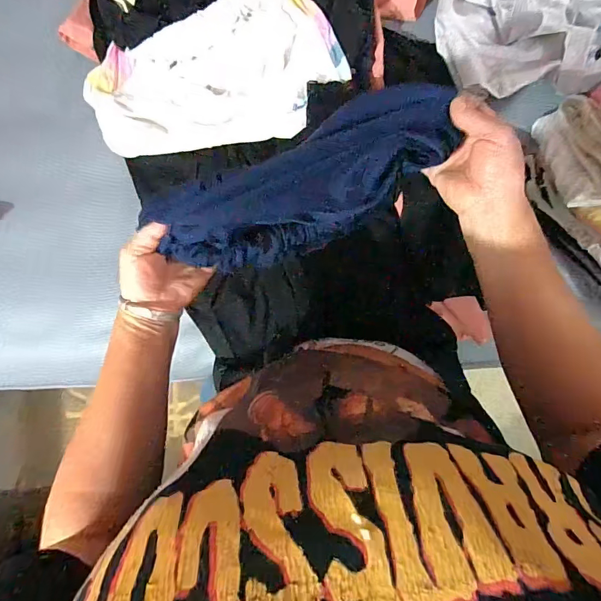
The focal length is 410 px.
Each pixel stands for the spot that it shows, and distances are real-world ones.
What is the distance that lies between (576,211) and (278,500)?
2.034 feet

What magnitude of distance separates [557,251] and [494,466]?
0.59 meters

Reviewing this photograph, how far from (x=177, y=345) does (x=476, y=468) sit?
0.56m

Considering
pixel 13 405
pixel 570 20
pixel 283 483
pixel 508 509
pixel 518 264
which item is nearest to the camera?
pixel 508 509

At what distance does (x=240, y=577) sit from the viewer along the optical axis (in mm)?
180

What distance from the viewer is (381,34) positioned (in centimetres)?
61.8

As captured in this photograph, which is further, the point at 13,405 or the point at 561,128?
the point at 13,405

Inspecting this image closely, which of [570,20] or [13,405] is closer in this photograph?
[570,20]

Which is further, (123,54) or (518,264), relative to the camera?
(123,54)

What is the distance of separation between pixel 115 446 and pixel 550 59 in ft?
2.62

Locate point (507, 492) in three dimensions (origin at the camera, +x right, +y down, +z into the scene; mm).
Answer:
(88, 79, 184)

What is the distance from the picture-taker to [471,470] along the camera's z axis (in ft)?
0.63

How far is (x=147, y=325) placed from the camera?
15.29 inches

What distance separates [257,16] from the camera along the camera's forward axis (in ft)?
1.83

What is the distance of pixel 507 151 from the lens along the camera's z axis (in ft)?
1.05

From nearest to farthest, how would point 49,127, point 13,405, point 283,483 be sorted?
1. point 283,483
2. point 49,127
3. point 13,405

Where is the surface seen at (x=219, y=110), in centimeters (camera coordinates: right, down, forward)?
(-13.0, -31.0, 62.2)

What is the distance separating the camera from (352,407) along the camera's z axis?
25.1cm

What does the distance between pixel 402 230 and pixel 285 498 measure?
0.51 meters

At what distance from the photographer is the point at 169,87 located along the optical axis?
24.82 inches

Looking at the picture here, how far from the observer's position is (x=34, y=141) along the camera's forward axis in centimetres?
71.2

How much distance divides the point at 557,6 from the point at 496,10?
0.09 meters

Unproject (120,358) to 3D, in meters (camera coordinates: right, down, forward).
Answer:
(-0.162, 0.048, 0.380)
